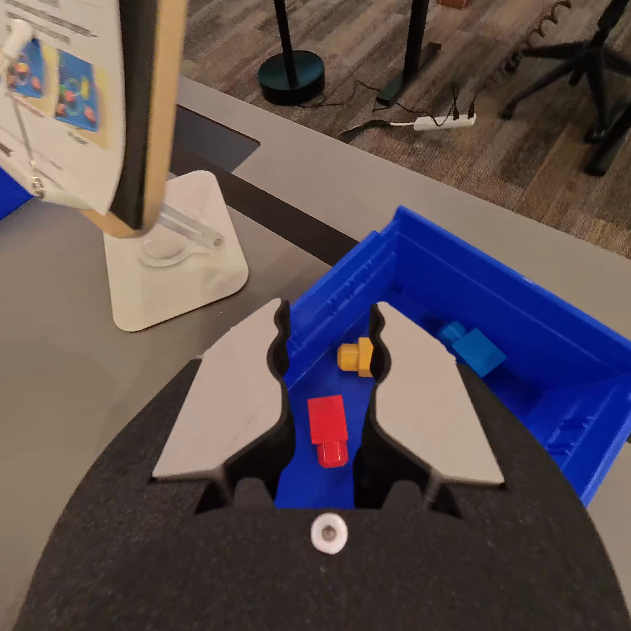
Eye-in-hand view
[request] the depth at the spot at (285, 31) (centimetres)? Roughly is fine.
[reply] It's about 155 centimetres away.
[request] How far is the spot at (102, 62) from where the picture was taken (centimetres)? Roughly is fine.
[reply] That's 16 centimetres.
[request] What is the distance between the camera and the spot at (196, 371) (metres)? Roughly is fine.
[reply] 0.09 metres or so.
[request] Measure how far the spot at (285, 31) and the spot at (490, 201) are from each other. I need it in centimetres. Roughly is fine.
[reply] roughly 132 centimetres
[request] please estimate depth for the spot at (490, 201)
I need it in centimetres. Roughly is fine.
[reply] It's about 127 centimetres away.
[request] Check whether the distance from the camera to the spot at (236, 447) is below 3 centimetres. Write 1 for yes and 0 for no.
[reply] 0
